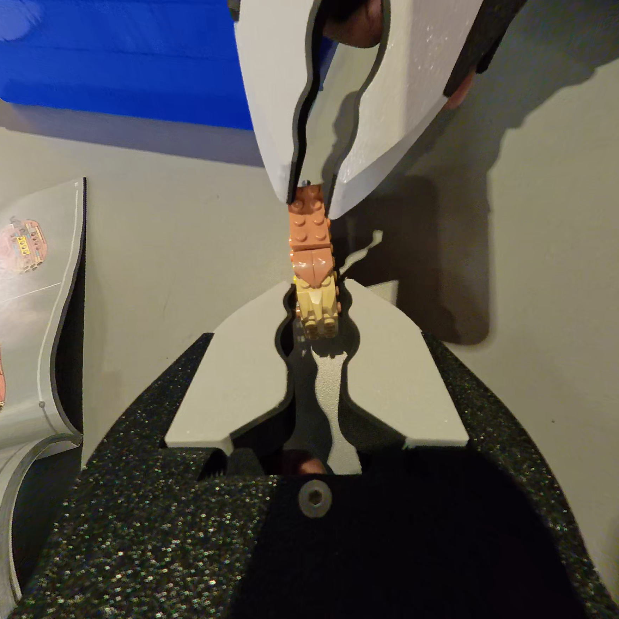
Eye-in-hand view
Query: how far away is the table @ [184, 230] from the camera in this shot
A: 286 millimetres
B: 193 millimetres
Result: B
Query: Tell me whether the lego model @ [311, 259] is closer to the camera than pixel [611, 38].
A: No
B: Yes
Result: B
Query: So how far away from us is pixel [280, 110] in this picture?
A: 57 millimetres
B: 95 millimetres
C: 158 millimetres
Result: B
Query: i need the depth for pixel [82, 3]
A: 153 millimetres
B: 83 millimetres
Result: A
